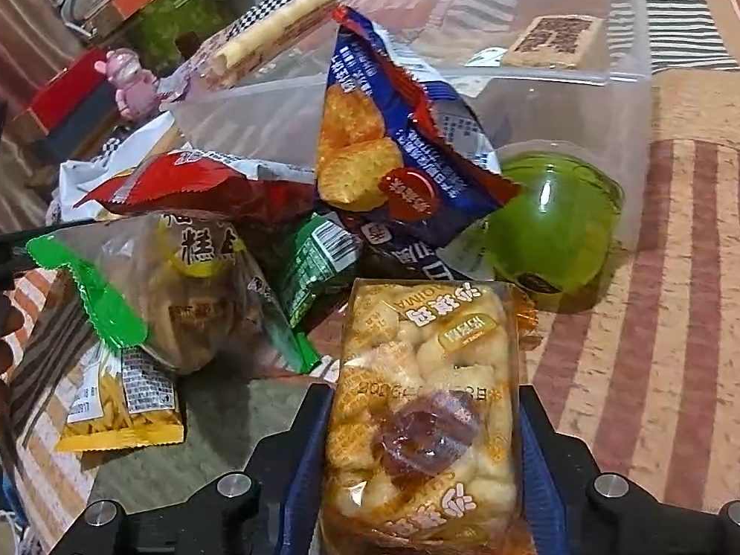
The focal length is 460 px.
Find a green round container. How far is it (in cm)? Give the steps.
Pixel: (549, 242)
Opposite edges: (534, 291), (569, 155)
Size in pixels = sqrt((569 - 534)**2 + (291 - 155)**2) = 140 px
True size ~ 4.9 cm
Depth = focal length * true size / size in pixels = 460 * 4.9 / 140 = 16.1 cm
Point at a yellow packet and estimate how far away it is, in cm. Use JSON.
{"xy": [127, 399], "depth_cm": 14.7}
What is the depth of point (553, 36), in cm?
19.2
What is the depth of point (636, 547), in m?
0.059
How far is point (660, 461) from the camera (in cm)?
11.2
